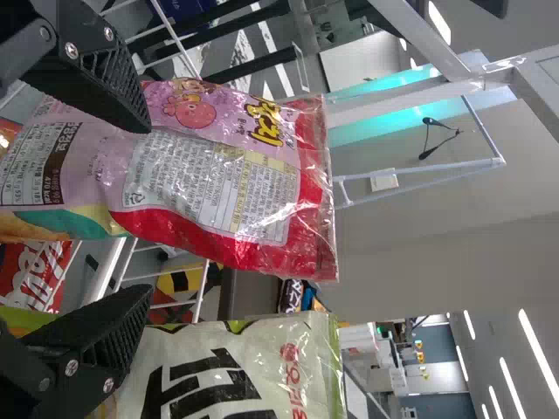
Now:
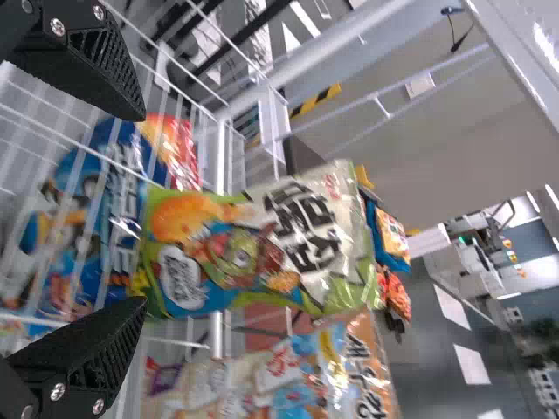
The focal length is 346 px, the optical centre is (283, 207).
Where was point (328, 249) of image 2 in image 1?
out of view
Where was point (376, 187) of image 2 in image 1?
hidden
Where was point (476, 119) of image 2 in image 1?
[431, 231]
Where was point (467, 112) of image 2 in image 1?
[424, 222]
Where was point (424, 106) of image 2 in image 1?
[384, 203]
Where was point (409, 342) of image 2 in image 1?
out of view
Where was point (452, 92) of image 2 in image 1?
[413, 197]
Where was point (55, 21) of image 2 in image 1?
on the gripper
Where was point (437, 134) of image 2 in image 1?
[391, 235]
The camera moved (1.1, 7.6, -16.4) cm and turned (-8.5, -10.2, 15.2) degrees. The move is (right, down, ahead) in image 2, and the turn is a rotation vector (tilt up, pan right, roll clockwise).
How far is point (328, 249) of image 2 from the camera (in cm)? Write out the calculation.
Same point in image 1: out of view, so can't triangulate
Estimated depth ≈ 28.8 cm
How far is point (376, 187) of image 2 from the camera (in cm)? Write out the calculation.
Same point in image 1: hidden, so can't triangulate
Estimated depth ≈ 167.3 cm
